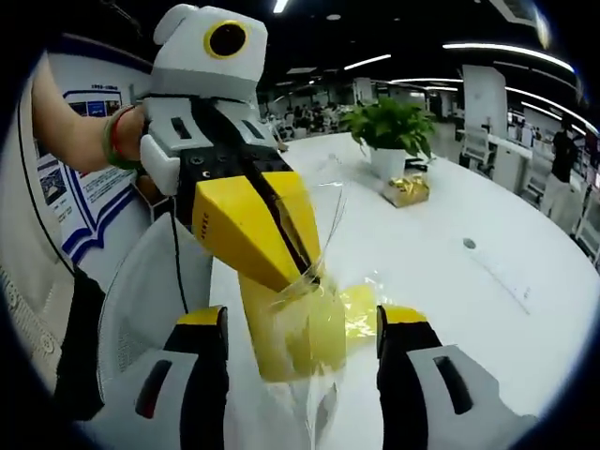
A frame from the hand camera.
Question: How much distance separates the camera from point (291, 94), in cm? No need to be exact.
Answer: 476 cm

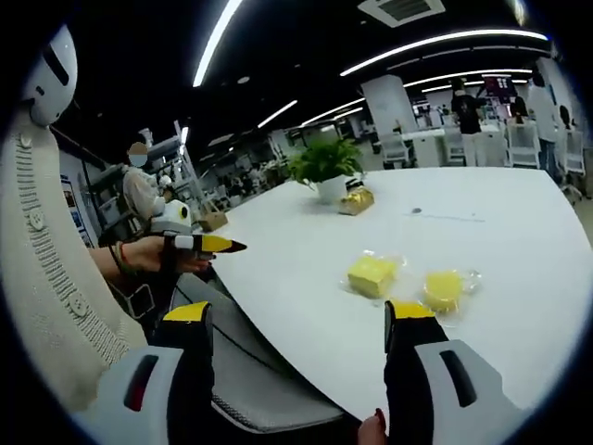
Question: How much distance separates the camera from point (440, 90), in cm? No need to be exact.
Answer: 353 cm

